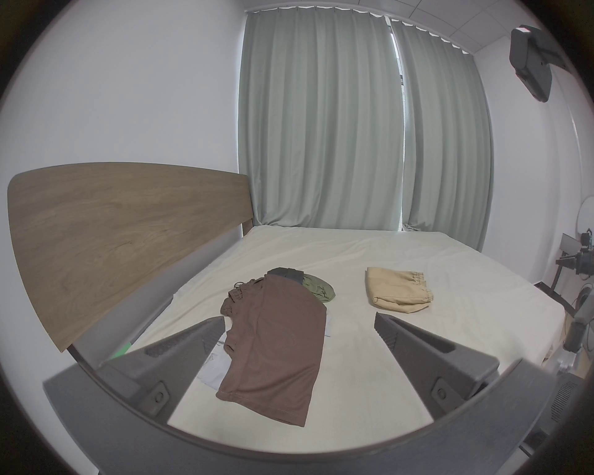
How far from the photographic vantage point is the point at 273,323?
35.8 centimetres

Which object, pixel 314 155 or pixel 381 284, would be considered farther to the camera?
pixel 314 155

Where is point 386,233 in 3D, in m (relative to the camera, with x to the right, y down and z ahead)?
(0.796, -0.034, 1.313)

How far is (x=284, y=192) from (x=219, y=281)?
1023 millimetres

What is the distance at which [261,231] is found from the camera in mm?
1307

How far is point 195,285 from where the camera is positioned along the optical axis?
0.55m

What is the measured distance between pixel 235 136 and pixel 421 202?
1834 mm

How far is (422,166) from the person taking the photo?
118.2 cm

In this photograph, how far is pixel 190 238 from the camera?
2.117 ft

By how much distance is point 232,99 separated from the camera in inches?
40.61

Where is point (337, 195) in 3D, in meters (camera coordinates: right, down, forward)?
(0.373, -0.386, 1.404)

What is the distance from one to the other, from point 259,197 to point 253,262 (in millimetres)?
827

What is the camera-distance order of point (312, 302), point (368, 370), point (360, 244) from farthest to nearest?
point (360, 244)
point (312, 302)
point (368, 370)

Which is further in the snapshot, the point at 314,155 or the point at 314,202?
the point at 314,202

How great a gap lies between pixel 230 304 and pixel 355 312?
389 mm

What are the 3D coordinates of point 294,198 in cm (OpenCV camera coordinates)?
(-1.7, -35.2, 143.0)

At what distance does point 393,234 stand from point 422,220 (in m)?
0.45

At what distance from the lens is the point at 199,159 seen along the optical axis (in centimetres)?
76.6

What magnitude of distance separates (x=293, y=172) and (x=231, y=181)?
54.5 cm

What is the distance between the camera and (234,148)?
120.7 centimetres

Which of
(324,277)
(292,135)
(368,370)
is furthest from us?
(292,135)

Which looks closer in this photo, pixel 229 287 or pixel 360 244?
pixel 229 287

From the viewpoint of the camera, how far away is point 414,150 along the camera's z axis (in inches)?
45.36
